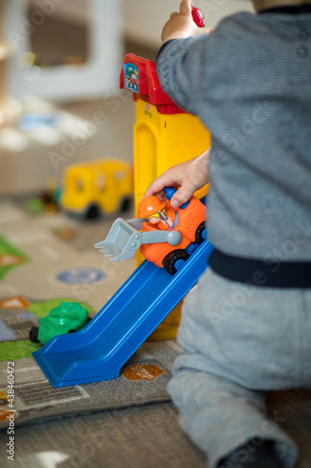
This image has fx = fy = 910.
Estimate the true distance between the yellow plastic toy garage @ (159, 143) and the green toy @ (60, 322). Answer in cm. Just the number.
26.7
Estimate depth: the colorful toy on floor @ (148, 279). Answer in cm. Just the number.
116.0
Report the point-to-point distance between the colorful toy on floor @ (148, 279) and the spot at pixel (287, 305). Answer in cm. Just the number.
25.8
